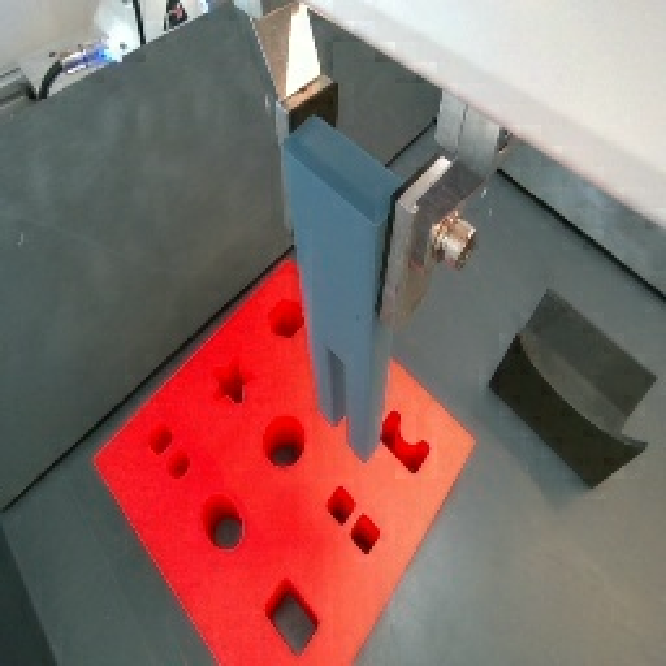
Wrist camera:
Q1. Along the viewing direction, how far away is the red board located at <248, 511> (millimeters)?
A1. 317 mm.

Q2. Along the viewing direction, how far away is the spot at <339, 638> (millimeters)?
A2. 282 mm.

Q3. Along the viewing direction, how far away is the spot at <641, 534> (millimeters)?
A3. 366 mm.

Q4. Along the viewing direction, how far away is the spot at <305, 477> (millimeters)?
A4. 330 mm.

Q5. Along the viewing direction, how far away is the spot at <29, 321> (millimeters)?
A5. 354 mm.

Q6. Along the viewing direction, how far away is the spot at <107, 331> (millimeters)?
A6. 390 mm.

